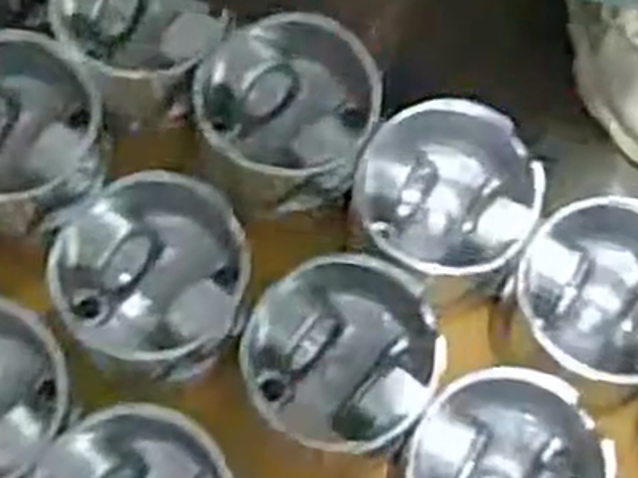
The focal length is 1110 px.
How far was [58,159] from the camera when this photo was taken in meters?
0.521

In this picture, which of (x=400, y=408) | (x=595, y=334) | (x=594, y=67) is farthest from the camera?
(x=594, y=67)

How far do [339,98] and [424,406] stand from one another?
17.3cm

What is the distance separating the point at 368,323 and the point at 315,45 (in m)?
0.140

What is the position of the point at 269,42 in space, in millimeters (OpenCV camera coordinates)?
(-25, -98, 551)

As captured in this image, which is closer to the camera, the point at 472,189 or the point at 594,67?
the point at 472,189

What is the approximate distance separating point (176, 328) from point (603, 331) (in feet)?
0.667

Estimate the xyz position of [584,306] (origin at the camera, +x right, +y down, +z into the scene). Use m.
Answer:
(0.129, 0.033, 0.537)

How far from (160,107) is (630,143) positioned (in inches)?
12.60

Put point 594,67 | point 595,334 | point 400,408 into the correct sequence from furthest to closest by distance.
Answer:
point 594,67 > point 595,334 > point 400,408

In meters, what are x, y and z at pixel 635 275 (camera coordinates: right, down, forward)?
(0.156, 0.018, 0.543)

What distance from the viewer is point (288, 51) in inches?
21.88

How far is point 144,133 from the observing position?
0.579 m

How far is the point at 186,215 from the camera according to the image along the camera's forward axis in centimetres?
53.5

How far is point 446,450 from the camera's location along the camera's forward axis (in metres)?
0.471

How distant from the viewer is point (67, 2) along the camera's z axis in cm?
55.1

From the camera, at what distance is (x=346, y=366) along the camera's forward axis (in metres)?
0.518

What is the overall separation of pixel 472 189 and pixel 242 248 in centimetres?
12.4

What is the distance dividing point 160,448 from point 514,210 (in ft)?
0.644

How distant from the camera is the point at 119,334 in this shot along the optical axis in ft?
1.708

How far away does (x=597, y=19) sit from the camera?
72.8 centimetres

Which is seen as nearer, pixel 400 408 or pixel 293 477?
pixel 400 408

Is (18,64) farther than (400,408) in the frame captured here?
Yes
